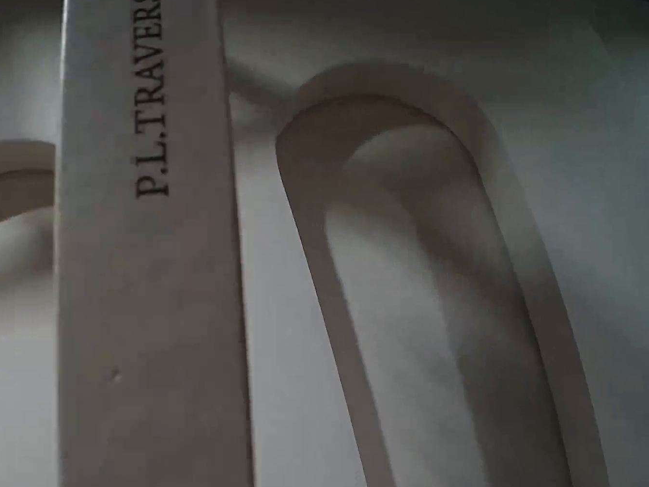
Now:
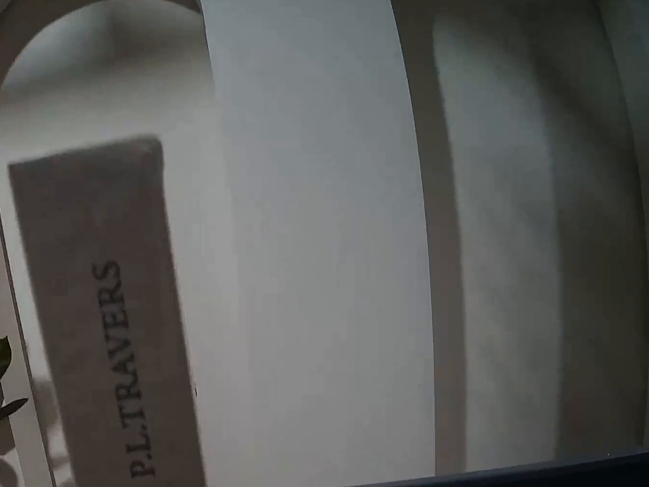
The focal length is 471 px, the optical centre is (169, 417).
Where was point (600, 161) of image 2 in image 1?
[491, 306]
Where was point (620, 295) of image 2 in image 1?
[533, 422]
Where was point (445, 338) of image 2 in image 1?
out of view
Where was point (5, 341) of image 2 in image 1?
out of view
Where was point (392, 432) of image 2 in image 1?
out of view
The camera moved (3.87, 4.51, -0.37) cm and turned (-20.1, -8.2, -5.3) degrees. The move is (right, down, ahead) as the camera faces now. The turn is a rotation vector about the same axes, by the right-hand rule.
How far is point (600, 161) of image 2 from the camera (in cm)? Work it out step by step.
Same point in image 1: (491, 306)
Lens distortion: too large to triangulate
Estimated depth ≈ 113.9 cm
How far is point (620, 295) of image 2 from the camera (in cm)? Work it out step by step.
Same point in image 1: (533, 422)
Lens distortion: too large to triangulate
Estimated depth ≈ 122.6 cm
